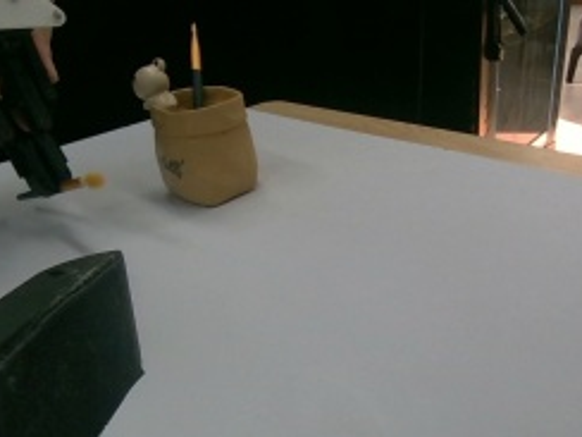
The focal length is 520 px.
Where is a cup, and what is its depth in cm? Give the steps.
Location: (206, 149)
Edges: (159, 156), (250, 136)
Apparent size = sqrt((250 - 159)^2 + (156 - 136)^2) = 93 px
Physical size ≈ 7.2 cm
Depth = focal length * physical size / apparent size = 520 * 7.2 / 93 = 40.3 cm
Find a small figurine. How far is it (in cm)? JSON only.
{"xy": [151, 91], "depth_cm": 39.1}
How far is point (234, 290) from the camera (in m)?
0.306
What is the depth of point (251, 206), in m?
0.406
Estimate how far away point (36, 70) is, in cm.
35.9
